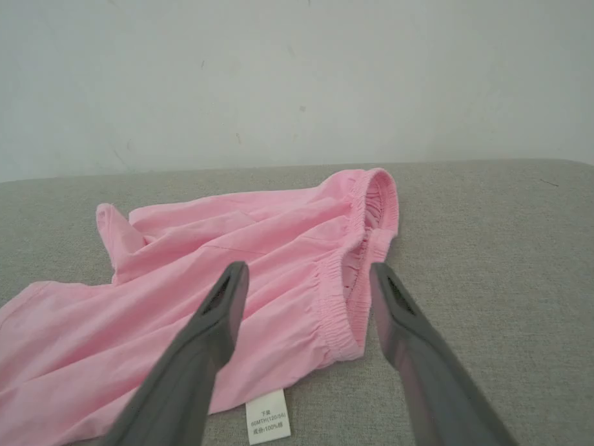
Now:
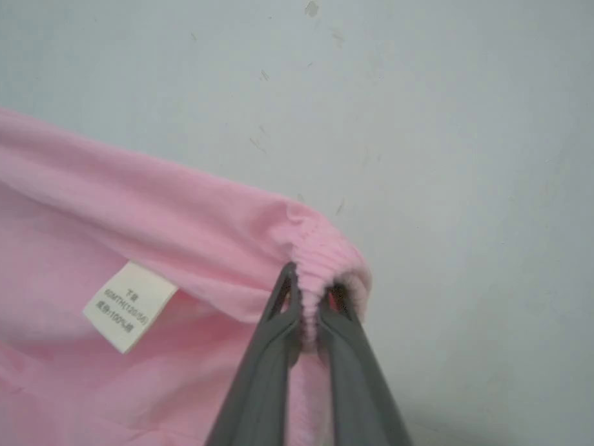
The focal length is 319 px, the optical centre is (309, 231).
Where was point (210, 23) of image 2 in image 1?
out of view
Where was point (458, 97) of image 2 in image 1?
out of view
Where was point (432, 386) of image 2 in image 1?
[429, 129]
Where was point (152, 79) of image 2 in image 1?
out of view
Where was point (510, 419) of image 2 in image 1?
[508, 130]
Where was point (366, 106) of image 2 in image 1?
out of view
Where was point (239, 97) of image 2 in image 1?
out of view
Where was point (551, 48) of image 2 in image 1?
out of view
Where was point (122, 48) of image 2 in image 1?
out of view
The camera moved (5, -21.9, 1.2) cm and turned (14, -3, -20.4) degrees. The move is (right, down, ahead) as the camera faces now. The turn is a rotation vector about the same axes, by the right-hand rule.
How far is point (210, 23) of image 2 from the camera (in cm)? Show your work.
In image 1: out of view, so can't triangulate
Estimated depth ≈ 43.2 cm
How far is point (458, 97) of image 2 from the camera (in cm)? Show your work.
In image 1: out of view, so can't triangulate
Estimated depth ≈ 36.5 cm
